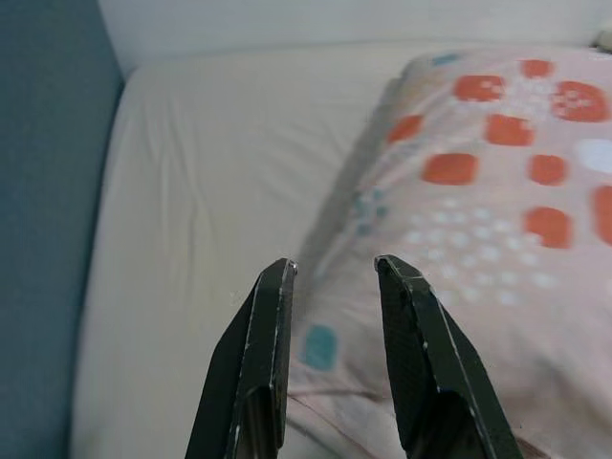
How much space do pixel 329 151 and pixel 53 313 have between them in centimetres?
48.3

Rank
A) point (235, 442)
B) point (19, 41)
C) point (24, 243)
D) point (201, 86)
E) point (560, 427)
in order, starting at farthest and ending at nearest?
point (201, 86)
point (19, 41)
point (24, 243)
point (560, 427)
point (235, 442)

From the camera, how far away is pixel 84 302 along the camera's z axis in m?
0.48

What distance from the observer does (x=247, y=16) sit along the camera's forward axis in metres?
0.84

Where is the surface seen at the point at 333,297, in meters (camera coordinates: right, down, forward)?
(0.022, 0.071, 0.383)

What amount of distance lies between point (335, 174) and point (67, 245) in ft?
1.35

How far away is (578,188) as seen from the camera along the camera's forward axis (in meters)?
0.40

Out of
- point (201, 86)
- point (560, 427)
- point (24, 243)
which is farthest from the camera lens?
point (201, 86)

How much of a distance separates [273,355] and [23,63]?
52.2 cm

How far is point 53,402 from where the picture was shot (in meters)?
0.41

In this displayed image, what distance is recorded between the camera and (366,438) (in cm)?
37.5

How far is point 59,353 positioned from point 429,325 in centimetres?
49.5

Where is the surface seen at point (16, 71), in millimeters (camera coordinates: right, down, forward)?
(-318, -168, 411)

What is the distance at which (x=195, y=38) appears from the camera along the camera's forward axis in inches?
33.59

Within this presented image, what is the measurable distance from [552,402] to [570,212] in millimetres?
183

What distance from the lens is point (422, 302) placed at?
0.276 ft

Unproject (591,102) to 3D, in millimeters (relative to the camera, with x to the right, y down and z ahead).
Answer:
(364, -161, 496)

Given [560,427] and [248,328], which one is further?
[560,427]

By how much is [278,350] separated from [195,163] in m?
0.63

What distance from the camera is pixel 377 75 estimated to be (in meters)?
0.84

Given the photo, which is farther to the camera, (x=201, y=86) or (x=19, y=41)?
(x=201, y=86)

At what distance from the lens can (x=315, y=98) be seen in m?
0.80

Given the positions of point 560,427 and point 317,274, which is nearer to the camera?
point 560,427
